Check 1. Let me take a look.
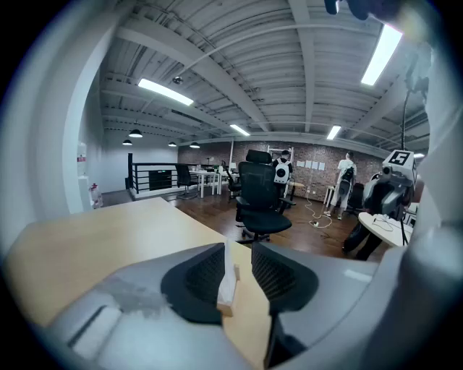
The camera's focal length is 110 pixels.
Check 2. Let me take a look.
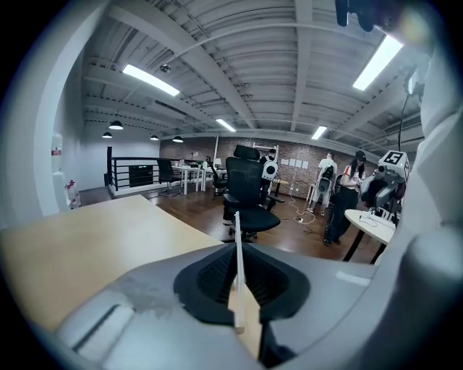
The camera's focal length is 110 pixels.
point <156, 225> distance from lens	36 cm
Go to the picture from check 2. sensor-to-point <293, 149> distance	386 cm
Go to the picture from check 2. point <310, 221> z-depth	213 cm
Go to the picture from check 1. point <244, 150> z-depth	474 cm
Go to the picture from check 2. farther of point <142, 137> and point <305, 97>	point <142, 137>
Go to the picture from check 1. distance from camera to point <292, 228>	186 cm
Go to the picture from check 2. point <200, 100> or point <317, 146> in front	point <200, 100>
